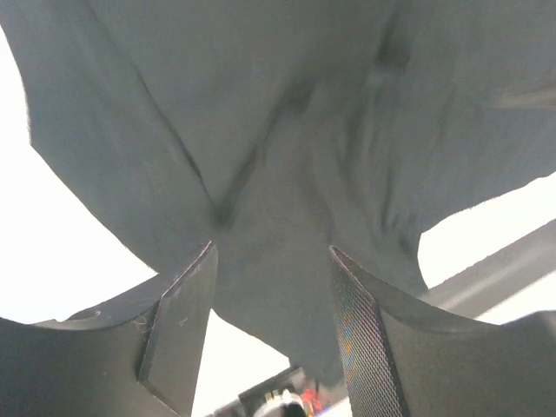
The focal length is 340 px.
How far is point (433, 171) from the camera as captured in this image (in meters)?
0.350

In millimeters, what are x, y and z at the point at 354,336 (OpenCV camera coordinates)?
(23, 35, 94)

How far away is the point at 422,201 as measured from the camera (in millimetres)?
362

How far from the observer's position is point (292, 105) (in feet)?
0.870

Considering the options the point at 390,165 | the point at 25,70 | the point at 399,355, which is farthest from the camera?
the point at 390,165

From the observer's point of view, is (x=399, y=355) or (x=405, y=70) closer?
(x=399, y=355)

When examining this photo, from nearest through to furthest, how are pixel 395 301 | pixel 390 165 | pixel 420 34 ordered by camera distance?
pixel 395 301
pixel 420 34
pixel 390 165

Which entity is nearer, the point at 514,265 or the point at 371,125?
the point at 371,125

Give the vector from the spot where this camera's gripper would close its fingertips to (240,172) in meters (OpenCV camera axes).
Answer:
(-0.023, -0.049, 0.121)

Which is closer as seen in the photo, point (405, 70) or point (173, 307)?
point (173, 307)

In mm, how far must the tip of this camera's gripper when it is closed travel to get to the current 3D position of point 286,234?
163

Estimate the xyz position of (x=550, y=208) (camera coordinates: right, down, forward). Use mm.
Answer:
(384, -5, 462)

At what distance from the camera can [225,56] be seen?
23.3 centimetres

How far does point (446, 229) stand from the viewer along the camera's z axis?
15.61 inches

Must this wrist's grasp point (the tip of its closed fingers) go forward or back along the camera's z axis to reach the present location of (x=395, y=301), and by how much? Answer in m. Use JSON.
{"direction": "back", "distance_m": 0.065}

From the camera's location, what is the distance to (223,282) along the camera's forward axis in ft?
1.008

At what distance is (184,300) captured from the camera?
0.323 feet

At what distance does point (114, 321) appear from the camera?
6.6 centimetres

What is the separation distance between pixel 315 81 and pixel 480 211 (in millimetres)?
280

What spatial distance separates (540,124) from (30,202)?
1.653 ft

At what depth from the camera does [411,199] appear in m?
0.354

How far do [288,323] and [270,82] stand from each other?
0.792 feet

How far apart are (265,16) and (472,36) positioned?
0.198 m

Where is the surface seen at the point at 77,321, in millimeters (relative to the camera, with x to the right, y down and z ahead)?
(-37, 21, 64)

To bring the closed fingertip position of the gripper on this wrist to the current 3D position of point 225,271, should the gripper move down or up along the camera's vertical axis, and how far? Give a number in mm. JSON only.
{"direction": "down", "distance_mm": 35}

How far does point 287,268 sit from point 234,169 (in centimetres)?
11.6

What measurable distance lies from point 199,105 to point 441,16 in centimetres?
21.7
